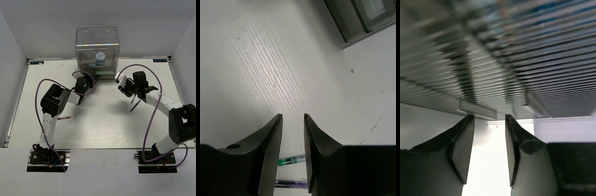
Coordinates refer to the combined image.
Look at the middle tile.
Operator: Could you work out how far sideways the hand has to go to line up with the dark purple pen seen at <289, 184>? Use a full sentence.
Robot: Laterally, the dark purple pen seen at <289, 184> lies away from the gripper tips by 0.9 centimetres left.
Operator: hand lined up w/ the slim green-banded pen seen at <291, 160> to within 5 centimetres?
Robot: no
